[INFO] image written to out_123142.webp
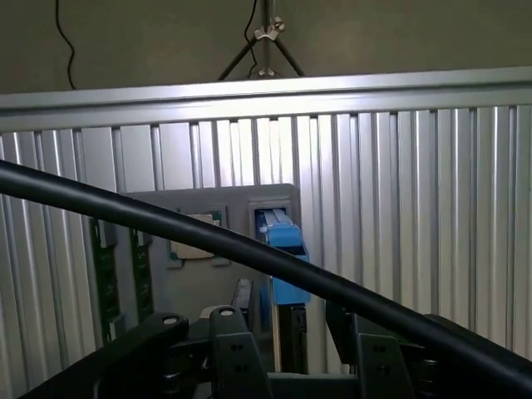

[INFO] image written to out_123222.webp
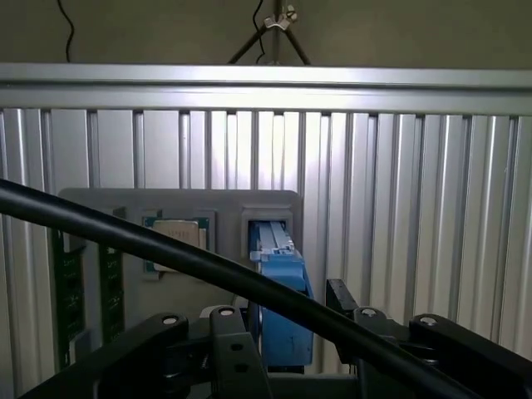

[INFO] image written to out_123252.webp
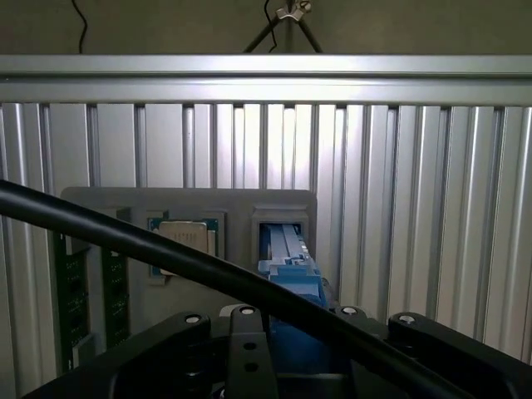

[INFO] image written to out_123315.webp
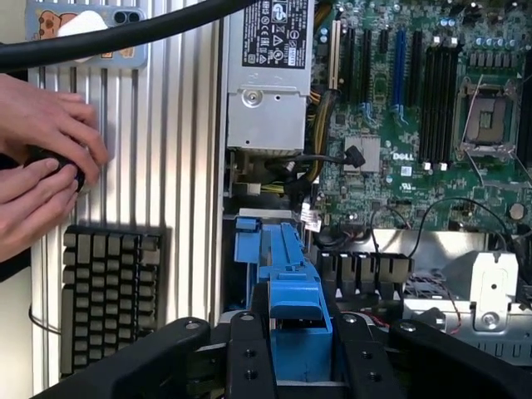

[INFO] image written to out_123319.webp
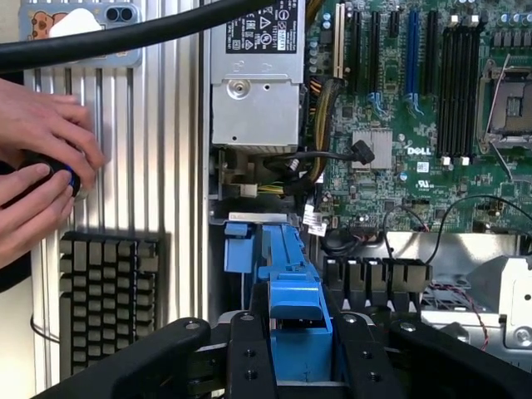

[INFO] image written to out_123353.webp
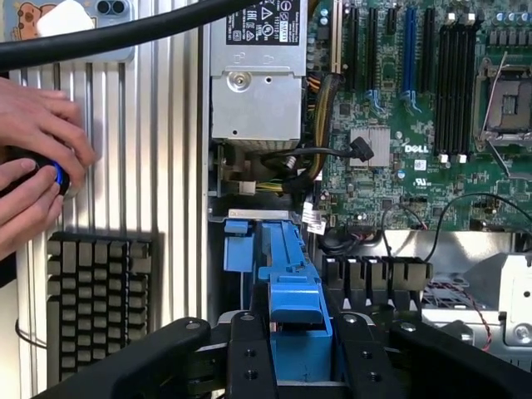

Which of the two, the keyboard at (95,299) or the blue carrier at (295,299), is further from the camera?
the keyboard
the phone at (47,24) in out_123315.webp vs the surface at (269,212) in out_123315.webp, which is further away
the phone at (47,24) in out_123315.webp
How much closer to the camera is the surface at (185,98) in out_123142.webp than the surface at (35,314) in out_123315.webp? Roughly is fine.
5 in
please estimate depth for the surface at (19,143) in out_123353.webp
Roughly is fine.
approx. 13 in
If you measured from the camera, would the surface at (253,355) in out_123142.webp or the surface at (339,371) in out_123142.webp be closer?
the surface at (253,355) in out_123142.webp
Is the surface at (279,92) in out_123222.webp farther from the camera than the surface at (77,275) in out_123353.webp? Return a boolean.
false
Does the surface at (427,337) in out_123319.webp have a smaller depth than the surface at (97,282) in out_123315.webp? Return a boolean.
true
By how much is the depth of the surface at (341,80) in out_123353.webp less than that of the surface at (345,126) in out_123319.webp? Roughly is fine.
3 in
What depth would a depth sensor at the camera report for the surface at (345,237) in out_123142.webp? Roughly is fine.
approx. 13 in
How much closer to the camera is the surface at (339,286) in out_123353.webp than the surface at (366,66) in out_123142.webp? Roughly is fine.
34 in
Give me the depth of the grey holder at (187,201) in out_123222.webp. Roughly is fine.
approx. 11 in
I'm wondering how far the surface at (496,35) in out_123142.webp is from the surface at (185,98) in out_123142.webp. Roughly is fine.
approx. 53 in
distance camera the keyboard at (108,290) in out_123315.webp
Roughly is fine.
approx. 16 in
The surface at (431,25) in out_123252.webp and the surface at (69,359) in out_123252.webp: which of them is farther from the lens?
the surface at (431,25) in out_123252.webp
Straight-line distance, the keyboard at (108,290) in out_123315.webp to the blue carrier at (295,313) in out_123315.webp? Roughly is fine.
approx. 15 in
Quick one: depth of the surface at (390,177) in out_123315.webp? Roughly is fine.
approx. 16 in
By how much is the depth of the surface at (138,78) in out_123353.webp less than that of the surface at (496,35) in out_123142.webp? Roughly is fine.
31 in
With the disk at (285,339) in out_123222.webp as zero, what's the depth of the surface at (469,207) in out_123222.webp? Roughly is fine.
approx. 6 in
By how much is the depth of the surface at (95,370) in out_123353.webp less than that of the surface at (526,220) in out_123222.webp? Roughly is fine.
8 in
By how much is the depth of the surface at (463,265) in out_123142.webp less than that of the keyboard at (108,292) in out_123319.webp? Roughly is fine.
2 in
